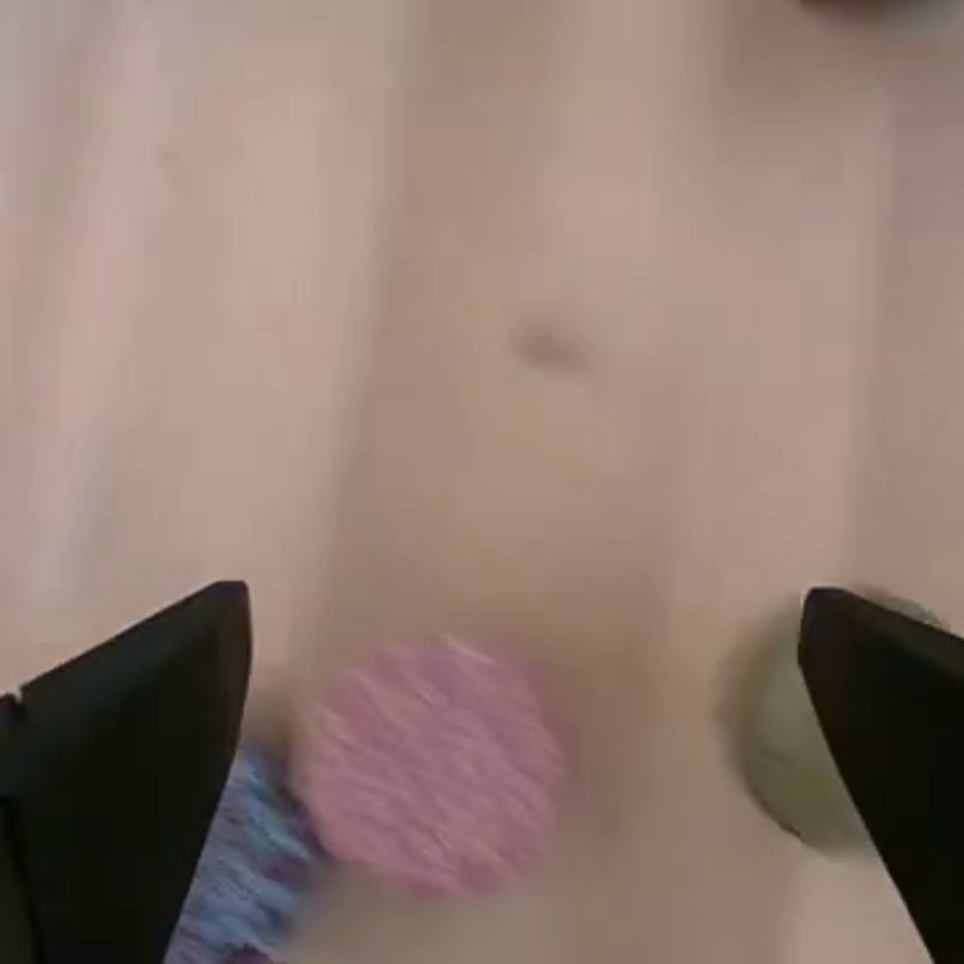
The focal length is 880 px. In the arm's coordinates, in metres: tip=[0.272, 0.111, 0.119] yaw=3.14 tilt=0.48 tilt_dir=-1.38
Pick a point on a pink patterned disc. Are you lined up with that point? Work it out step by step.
Pink patterned disc: pixel (432, 761)
Going straight down, the gripper lands at: (539, 598)
Error right in the image ≈ -0.025 m
Error up in the image ≈ -0.035 m
Image right, in the arm's axes = (cos(yaw), sin(yaw)) = (cos(3.14), sin(3.14)) = (-1.000, 0.002)
Image up, in the arm's axes = (-sin(yaw), cos(yaw)) = (-0.002, -1.000)
Move = error right × image right + error up × image up = -0.025 × (-1.000, 0.002) + (-0.035) × (-0.002, -1.000) = (0.025, 0.035) m
Goal = tip + move = (0.272, 0.111) + (0.025, 0.035) = (0.297, 0.146) m
Length of the move = √(0.025² + 0.035²) = 0.043 m
Lined up (within 0.02 m)? 0.043 ≥ 0.02, so no
